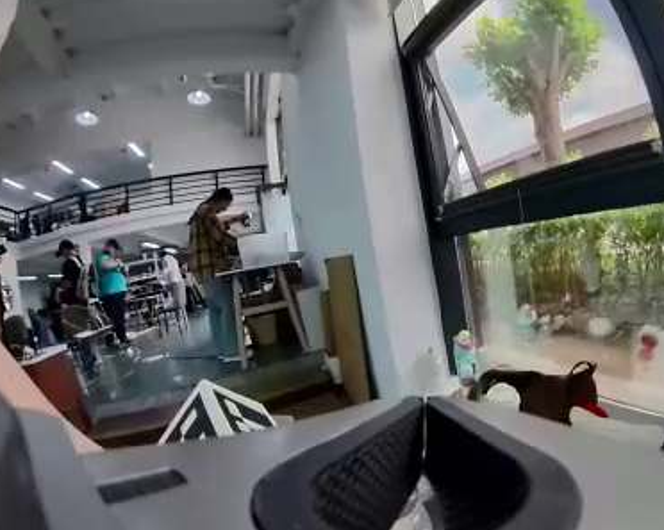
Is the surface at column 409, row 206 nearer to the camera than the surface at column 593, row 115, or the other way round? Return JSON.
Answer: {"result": "surface at column 593, row 115"}
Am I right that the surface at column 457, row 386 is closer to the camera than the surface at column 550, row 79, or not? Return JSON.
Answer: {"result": false}
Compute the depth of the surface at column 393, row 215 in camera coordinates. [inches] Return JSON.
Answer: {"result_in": 39.7}
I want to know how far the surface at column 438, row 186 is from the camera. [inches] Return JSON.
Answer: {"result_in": 39.0}
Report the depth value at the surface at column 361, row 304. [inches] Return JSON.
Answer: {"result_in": 50.3}
